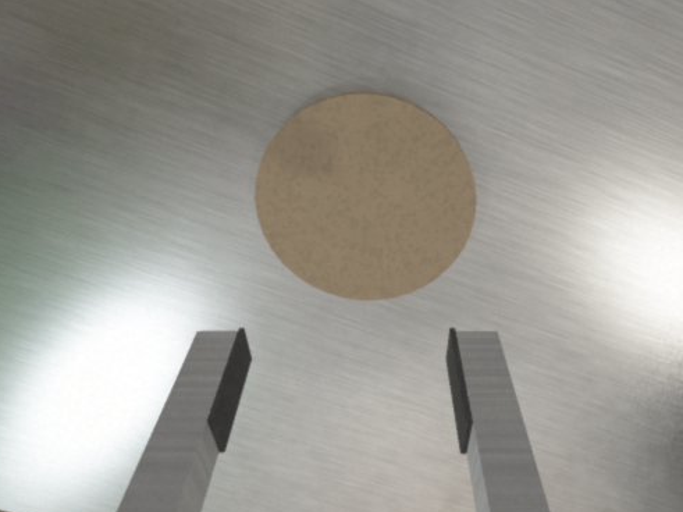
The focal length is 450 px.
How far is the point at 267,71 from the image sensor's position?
169 mm

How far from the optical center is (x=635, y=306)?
0.650 ft

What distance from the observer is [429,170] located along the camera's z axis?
17.5cm

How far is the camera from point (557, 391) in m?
0.227

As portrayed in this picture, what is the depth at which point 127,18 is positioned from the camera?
166mm

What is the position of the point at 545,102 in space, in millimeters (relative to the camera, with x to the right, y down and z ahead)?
(77, -58, 161)

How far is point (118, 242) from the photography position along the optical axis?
0.704 ft

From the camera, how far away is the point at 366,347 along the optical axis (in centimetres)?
22.8

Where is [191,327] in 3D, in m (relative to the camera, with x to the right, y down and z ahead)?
(-0.076, 0.036, 0.235)

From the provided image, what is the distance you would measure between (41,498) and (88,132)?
271mm

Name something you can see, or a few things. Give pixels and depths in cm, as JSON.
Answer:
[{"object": "coaster", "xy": [365, 196], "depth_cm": 18.4}]

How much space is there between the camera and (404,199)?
0.183 m

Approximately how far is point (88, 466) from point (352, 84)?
0.290 m
